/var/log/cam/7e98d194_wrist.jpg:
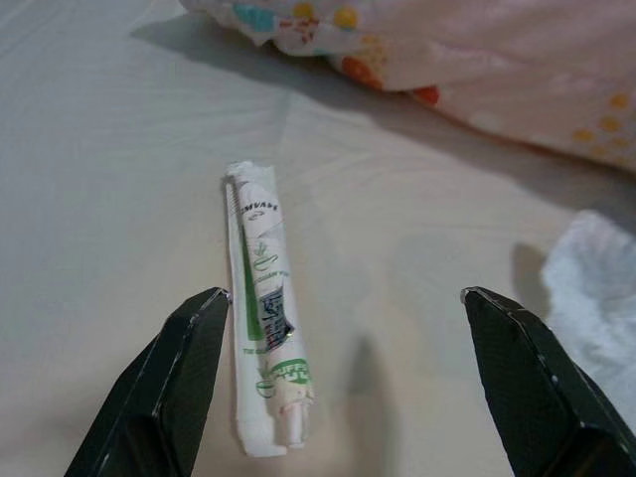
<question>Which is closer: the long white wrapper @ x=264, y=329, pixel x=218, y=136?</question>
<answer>Looks like the long white wrapper @ x=264, y=329.</answer>
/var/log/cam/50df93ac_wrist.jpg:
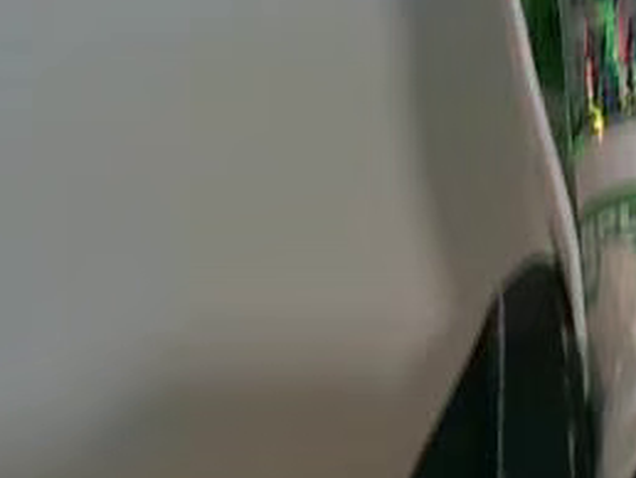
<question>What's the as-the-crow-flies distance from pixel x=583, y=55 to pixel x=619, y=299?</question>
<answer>Around 1.0 inches, point to point.</answer>
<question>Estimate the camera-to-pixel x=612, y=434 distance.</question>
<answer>The camera is 3.0 inches from pixel x=612, y=434.</answer>
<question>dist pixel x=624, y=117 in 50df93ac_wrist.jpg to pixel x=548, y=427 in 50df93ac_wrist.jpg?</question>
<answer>Close to 1.1 inches.</answer>
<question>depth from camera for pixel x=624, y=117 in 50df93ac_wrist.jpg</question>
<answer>That's 3.4 inches.</answer>
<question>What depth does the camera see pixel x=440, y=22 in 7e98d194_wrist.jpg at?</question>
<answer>I'd say 8.2 inches.</answer>
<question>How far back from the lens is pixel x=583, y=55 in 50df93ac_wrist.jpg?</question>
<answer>Estimated at 3.6 inches.</answer>
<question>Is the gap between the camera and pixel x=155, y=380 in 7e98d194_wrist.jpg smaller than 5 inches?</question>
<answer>Yes.</answer>
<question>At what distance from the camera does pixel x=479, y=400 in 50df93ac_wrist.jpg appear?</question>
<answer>Depth: 3.1 inches.</answer>
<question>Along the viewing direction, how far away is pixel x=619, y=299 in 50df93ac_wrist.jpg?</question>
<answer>The depth is 3.1 inches.</answer>
